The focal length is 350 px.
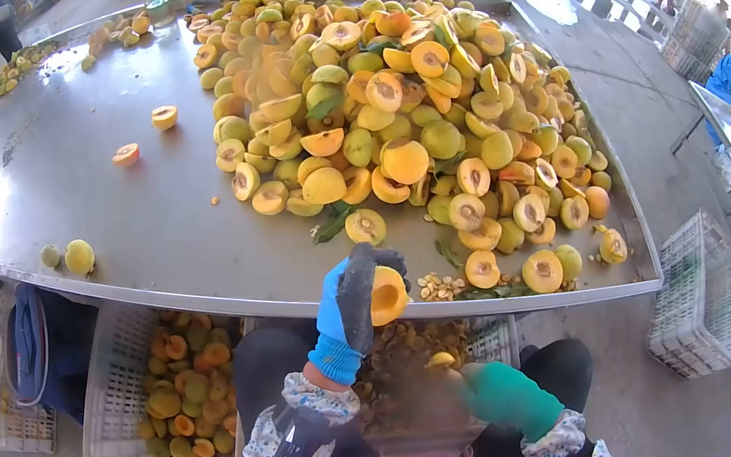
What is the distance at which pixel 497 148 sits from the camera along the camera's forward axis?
53.3cm

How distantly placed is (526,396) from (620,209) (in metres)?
0.51

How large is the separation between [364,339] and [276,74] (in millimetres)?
492

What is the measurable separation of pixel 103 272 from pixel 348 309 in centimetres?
47.1

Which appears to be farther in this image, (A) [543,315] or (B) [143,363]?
(A) [543,315]

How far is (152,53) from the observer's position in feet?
2.71

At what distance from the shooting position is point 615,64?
5.634ft

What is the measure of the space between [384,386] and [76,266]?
26.73 inches

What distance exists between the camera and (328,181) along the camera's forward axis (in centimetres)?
52.6

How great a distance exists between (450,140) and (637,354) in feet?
3.39

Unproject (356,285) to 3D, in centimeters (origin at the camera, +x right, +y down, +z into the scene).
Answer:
(-0.9, 5.5, 33.0)

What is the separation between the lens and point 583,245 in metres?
0.59

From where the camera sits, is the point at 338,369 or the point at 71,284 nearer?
the point at 338,369

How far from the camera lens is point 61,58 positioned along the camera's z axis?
0.83 meters

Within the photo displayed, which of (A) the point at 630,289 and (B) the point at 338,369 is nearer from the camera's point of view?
(B) the point at 338,369

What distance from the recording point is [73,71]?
78.5cm

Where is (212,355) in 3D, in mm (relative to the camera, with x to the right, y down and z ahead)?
(-361, 305, 722)

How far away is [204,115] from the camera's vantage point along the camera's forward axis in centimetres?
66.3

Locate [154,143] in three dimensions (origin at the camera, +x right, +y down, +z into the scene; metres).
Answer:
(-0.454, -0.182, 0.626)

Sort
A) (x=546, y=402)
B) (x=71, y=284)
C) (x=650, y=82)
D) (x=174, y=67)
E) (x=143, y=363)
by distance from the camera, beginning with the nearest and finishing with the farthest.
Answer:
1. (x=546, y=402)
2. (x=71, y=284)
3. (x=143, y=363)
4. (x=174, y=67)
5. (x=650, y=82)

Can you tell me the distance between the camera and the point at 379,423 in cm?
68.4

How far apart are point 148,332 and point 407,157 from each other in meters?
0.72

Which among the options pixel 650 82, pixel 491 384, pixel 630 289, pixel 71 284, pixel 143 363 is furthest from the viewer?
pixel 650 82
